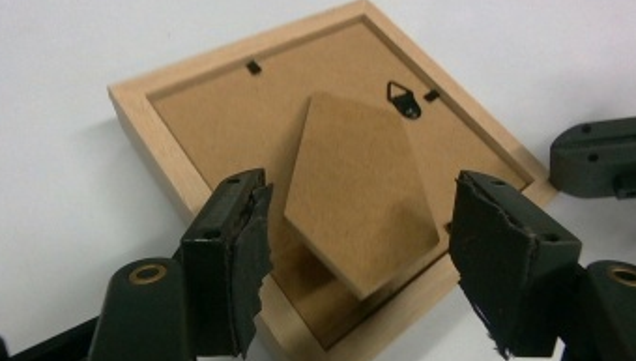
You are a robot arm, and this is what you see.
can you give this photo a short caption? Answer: back of a picture frame between gripper fingers
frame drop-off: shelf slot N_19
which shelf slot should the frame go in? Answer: the frame should go in shelf slot N_19.
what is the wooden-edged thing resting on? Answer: it's lying on a plain white surface.
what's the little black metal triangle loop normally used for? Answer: hanging it on a wall
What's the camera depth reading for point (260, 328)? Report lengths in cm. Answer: approximately 11.7 centimetres
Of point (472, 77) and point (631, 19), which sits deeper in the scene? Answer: point (631, 19)
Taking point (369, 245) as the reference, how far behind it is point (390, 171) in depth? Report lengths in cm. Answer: approximately 2.0 centimetres
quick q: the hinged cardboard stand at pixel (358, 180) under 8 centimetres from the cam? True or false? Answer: false
